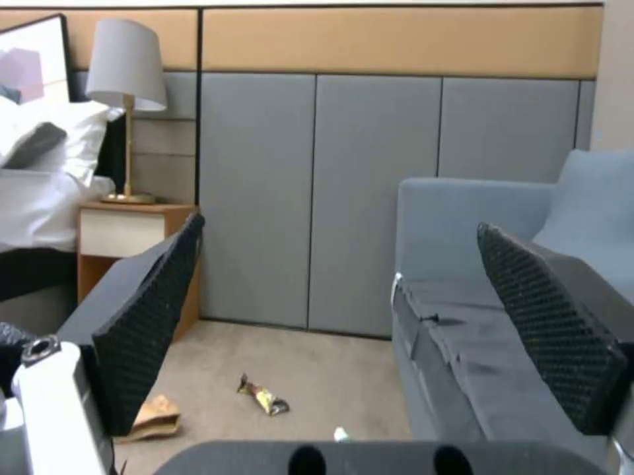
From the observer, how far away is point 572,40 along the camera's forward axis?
4.353 feet

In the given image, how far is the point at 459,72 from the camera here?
4.529 ft

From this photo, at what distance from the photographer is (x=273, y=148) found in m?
1.48

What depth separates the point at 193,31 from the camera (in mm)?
1486

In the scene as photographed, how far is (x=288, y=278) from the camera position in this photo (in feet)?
4.97

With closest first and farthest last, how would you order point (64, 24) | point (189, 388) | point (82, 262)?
point (189, 388) < point (82, 262) < point (64, 24)

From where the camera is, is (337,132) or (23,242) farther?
(337,132)

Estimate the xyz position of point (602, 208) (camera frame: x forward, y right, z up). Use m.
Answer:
(0.807, 0.719, 0.055)

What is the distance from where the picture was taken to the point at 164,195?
1.55m

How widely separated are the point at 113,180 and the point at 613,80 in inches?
84.62

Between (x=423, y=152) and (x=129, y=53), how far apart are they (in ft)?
4.12

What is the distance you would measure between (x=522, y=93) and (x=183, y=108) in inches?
59.38

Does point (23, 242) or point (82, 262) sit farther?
point (82, 262)

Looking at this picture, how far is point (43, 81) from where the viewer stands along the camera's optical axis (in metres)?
1.50

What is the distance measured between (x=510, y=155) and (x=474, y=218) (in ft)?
1.18

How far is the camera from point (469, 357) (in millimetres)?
508

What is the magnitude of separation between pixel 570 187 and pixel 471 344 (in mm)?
707

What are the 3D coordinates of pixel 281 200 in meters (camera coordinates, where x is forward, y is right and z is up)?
(1.492, -0.167, 0.128)

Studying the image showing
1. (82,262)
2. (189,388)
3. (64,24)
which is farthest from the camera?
(64,24)

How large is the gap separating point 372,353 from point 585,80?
123.4 centimetres

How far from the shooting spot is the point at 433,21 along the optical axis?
1377mm

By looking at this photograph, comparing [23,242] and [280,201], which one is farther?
[280,201]

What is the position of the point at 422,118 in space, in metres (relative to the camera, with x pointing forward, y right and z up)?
(1.404, 0.455, 0.392)
